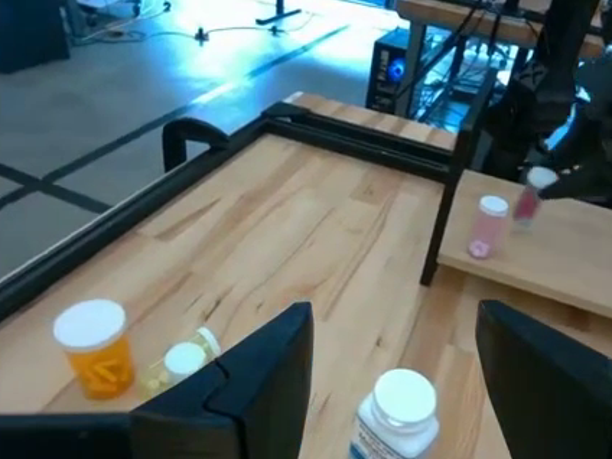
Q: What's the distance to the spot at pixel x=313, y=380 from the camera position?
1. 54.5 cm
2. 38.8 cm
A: 2
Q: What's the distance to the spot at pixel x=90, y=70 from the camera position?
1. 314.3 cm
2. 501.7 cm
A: 1
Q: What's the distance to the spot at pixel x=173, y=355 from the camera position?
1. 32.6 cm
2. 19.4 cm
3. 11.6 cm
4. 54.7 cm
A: 1
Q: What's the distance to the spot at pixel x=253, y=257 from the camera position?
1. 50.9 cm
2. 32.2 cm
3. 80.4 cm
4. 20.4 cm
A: 1
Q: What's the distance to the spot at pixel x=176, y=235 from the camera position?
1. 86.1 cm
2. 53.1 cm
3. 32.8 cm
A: 2
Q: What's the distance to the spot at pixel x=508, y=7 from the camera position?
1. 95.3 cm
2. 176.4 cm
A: 2
